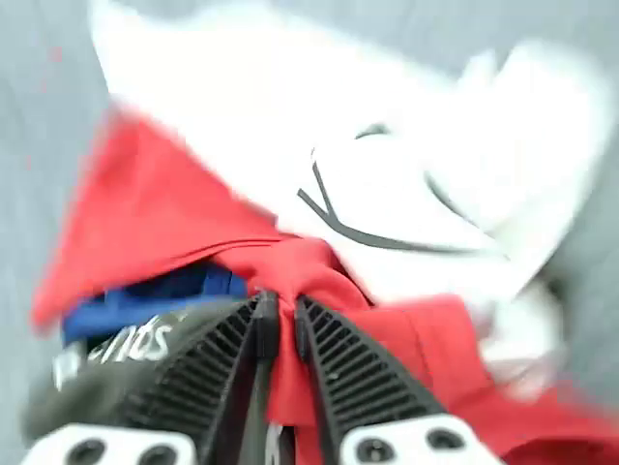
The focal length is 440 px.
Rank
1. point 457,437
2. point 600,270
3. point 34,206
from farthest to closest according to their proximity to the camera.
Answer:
1. point 34,206
2. point 600,270
3. point 457,437

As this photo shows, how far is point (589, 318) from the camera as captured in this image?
0.788 feet

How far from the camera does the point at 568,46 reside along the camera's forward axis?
26.0 cm

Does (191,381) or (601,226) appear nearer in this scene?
(191,381)

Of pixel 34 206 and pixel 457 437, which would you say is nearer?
pixel 457 437

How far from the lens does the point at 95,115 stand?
28.6cm

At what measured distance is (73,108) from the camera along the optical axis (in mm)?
285

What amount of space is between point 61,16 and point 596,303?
37.4cm

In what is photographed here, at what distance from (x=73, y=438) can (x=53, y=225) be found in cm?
24.1

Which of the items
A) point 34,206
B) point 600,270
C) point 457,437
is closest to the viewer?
point 457,437

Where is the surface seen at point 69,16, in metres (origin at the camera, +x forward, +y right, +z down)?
(0.296, -0.154, -0.141)

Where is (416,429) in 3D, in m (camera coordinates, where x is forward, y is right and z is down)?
(0.075, 0.020, 0.034)

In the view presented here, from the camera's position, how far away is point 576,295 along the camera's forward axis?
0.796 feet

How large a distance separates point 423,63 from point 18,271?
0.916 ft

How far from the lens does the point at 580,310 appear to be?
241 millimetres

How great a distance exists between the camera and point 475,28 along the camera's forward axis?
0.874 ft

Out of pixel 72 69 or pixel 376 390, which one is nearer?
pixel 376 390

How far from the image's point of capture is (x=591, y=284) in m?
0.243

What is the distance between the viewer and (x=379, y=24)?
0.273 meters

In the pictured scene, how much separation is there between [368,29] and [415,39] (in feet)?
0.095

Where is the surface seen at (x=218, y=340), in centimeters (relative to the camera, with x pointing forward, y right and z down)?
(10.8, -2.0, 2.7)

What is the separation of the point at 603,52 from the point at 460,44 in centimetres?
8.3
